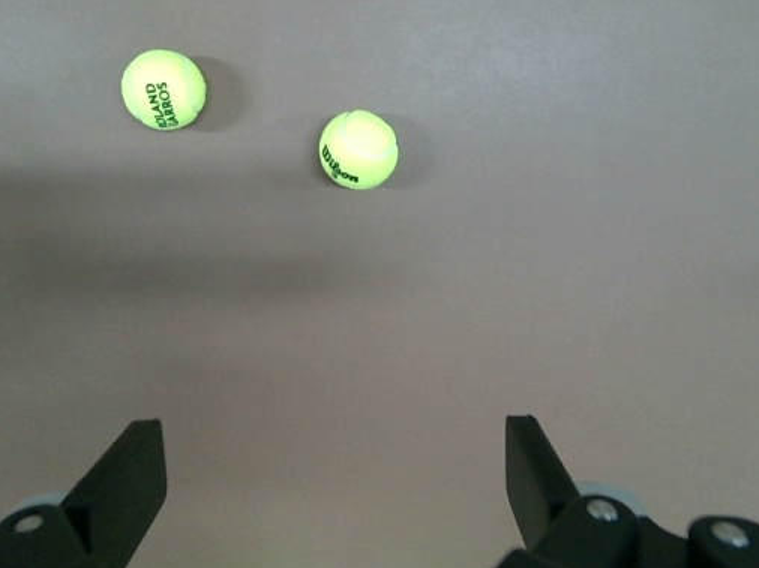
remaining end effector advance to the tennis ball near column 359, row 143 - 322 millimeters
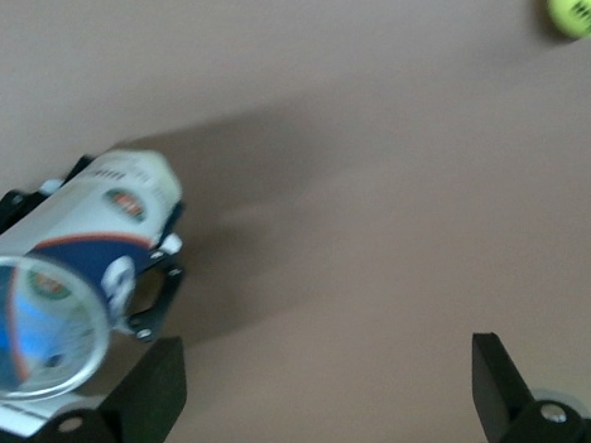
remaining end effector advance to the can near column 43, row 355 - 80 millimeters
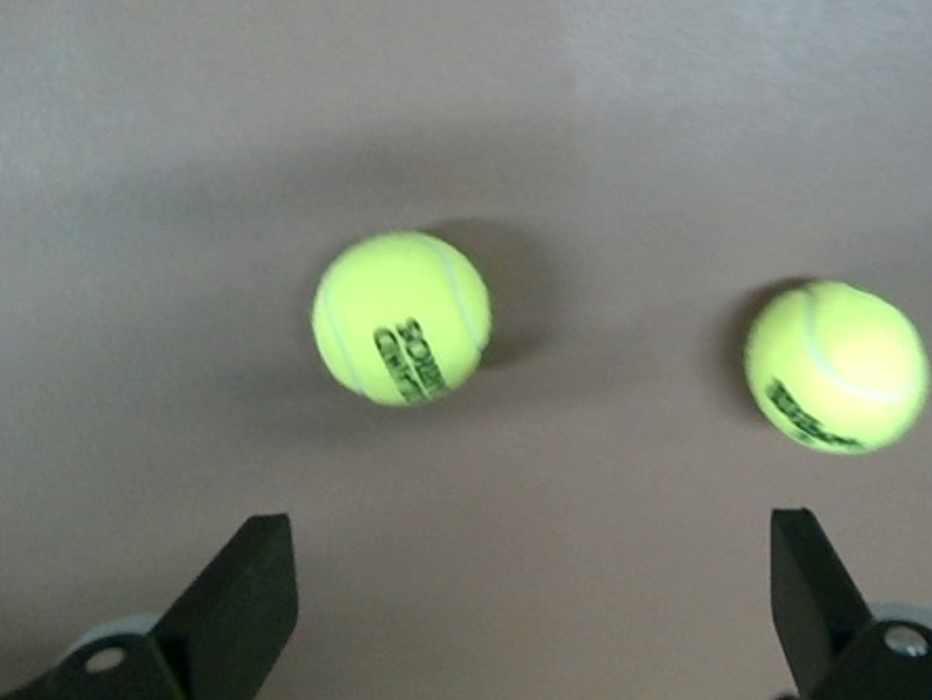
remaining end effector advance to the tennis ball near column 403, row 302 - 132 millimeters
